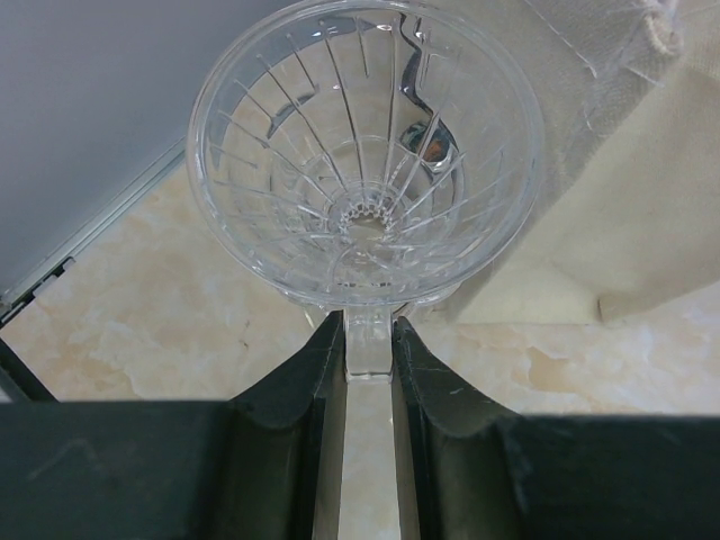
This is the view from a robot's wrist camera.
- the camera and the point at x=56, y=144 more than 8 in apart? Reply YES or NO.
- YES
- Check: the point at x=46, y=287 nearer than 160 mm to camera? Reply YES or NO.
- NO
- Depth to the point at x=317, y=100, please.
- approximately 14.8 cm
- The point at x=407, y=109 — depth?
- approximately 15.3 cm
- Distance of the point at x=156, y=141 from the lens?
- approximately 38.4 cm
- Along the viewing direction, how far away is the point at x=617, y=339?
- approximately 31.8 cm
